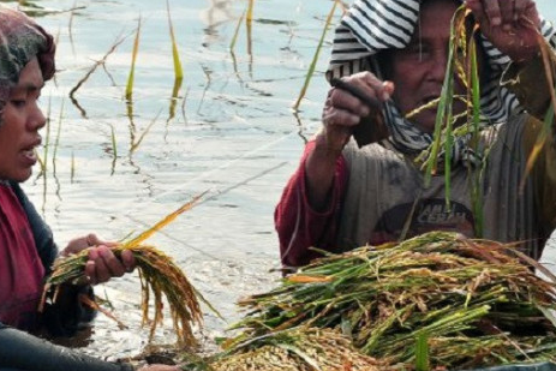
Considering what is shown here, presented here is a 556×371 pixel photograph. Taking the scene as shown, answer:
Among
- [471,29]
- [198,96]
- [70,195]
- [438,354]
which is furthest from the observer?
[198,96]

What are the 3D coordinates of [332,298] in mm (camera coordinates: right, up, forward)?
(148, -309, 7232)

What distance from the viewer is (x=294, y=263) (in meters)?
8.38

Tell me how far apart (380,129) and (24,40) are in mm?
1097

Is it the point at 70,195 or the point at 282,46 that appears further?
the point at 282,46

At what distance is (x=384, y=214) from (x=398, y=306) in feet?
4.36

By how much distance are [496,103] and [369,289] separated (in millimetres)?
1379

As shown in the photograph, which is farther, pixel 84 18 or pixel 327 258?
pixel 84 18

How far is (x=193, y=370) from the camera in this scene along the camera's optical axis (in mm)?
7743

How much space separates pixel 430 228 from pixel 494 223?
24 centimetres

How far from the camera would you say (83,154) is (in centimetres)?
1245

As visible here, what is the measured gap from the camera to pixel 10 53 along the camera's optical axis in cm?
779

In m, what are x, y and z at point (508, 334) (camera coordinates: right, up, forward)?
(0.60, -0.39, 6.88)

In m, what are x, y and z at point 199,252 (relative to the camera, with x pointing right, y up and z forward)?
(-0.32, -0.28, 10.87)

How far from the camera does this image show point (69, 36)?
15546 millimetres

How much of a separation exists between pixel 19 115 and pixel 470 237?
1.47 metres

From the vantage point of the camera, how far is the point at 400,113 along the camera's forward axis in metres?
8.24

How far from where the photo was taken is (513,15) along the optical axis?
7.42m

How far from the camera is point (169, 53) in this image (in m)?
15.4

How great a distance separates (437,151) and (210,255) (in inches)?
135

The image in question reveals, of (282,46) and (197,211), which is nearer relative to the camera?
(197,211)

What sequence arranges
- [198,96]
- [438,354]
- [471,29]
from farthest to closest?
[198,96], [471,29], [438,354]

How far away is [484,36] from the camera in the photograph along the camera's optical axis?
24.9ft
